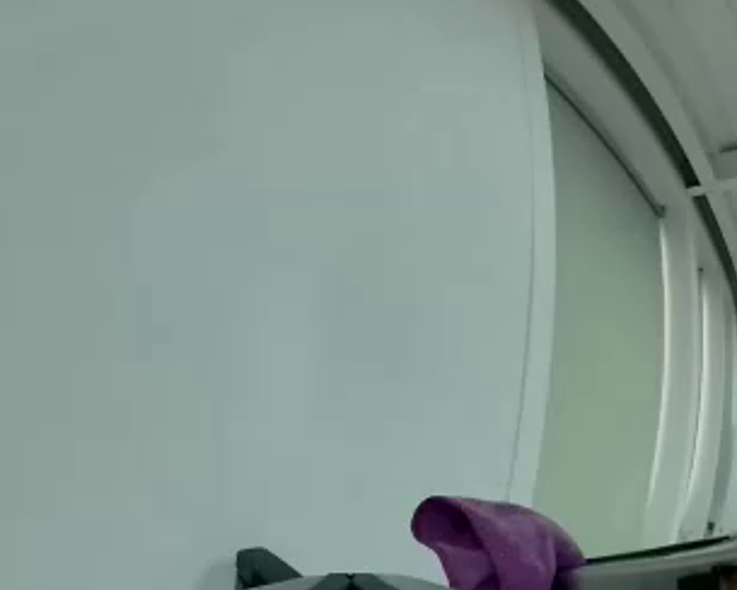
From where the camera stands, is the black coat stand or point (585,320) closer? This photo doesn't show any black coat stand.
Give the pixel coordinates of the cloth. (496,545)
